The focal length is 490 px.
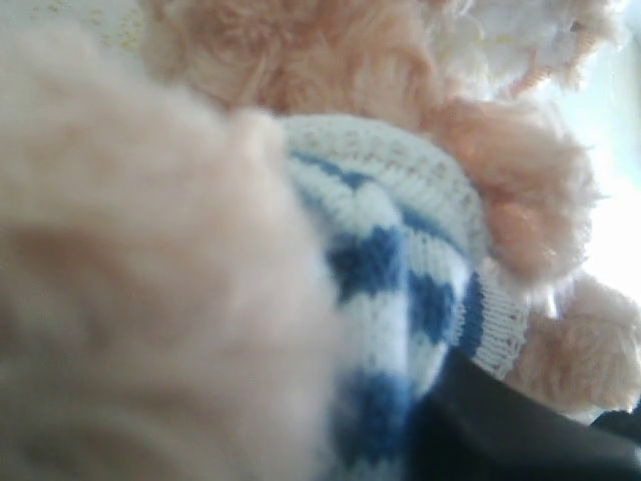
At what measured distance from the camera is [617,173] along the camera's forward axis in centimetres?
87.6

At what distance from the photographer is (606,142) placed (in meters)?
0.848
